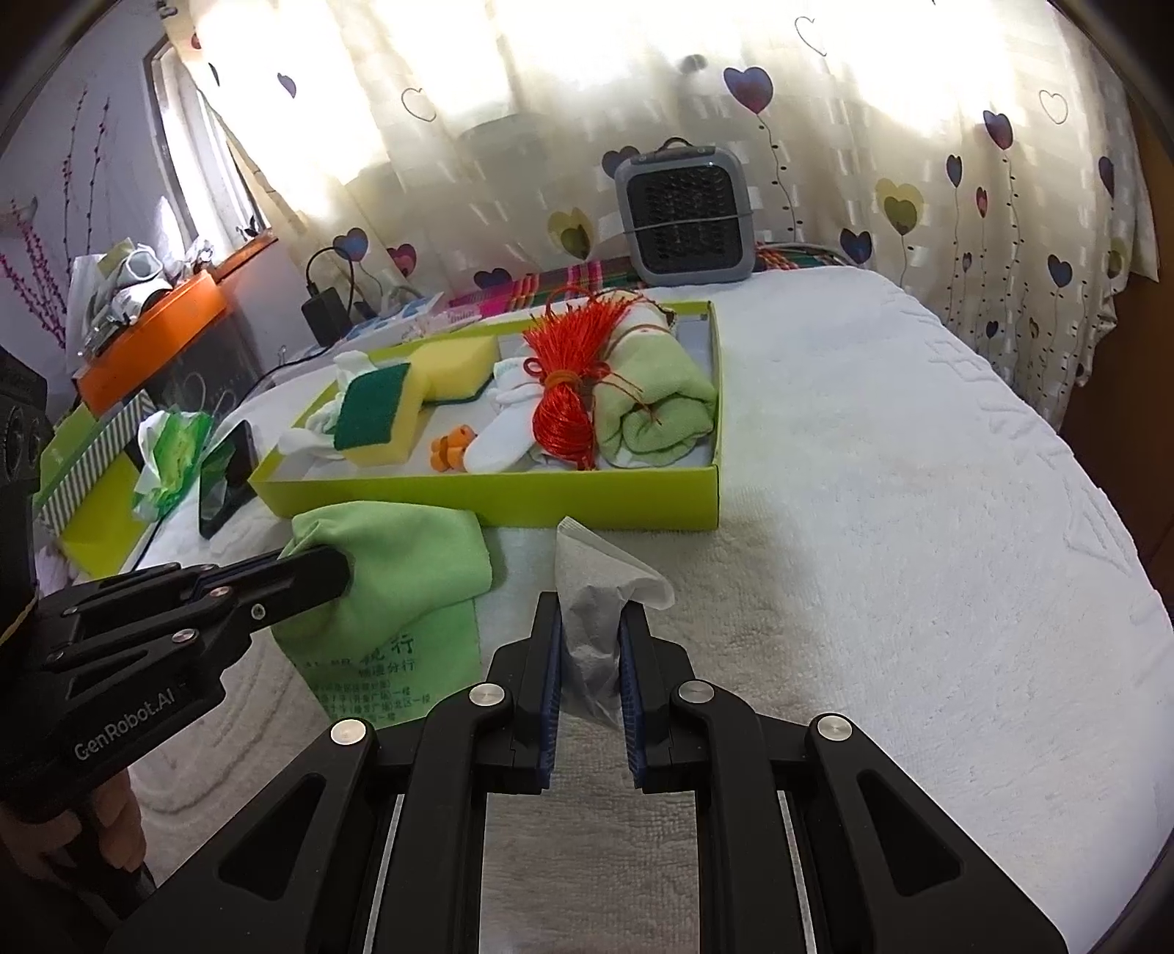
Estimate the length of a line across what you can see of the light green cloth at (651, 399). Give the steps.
Physical span: about 5.1 cm
Edges: (594, 399), (716, 399)
Span in pixels = 716 - 594 = 122 px
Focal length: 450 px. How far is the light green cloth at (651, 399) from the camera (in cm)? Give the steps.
Distance from the camera = focal length * physical span / span in pixels = 450 * 5.1 / 122 = 18.8 cm
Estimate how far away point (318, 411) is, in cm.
26.7
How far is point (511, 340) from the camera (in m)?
0.29
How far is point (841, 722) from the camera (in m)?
0.06
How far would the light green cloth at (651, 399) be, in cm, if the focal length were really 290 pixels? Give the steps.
Distance from the camera = focal length * physical span / span in pixels = 290 * 5.1 / 122 = 12.1 cm
